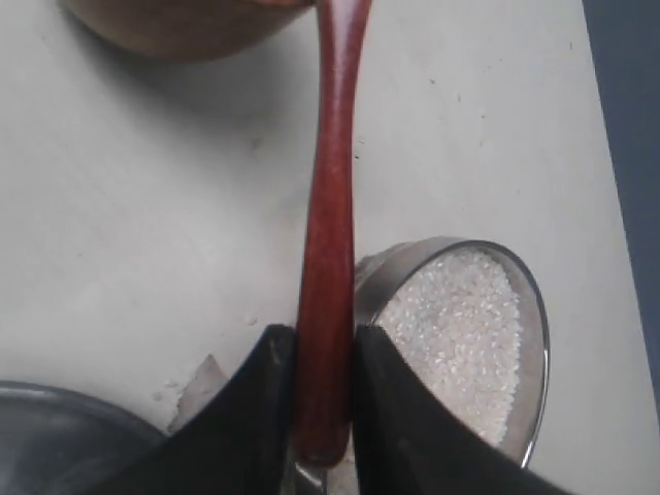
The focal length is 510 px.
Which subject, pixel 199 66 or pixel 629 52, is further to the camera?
pixel 629 52

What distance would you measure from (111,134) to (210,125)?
35 millimetres

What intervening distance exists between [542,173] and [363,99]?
17.1cm

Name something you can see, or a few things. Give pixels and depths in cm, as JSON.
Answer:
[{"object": "steel bowl", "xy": [541, 340], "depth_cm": 24.1}]

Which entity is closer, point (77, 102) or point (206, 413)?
point (206, 413)

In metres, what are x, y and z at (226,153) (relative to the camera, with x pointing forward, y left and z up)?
(0.193, 0.039, 0.028)

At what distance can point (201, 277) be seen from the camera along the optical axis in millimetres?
193

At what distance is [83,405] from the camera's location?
15.8 cm

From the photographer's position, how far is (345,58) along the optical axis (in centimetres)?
11.0

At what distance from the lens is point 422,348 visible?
203mm

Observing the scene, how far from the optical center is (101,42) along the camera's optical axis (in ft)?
0.535

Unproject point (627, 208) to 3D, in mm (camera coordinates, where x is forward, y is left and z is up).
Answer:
(423, -246, 14)

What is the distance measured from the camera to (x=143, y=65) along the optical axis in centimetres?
17.2

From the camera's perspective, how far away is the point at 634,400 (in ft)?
1.646

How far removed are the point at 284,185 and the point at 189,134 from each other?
0.147 feet

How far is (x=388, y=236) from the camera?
0.254 metres

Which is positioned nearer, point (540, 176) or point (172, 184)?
point (172, 184)

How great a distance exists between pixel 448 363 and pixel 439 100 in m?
0.133
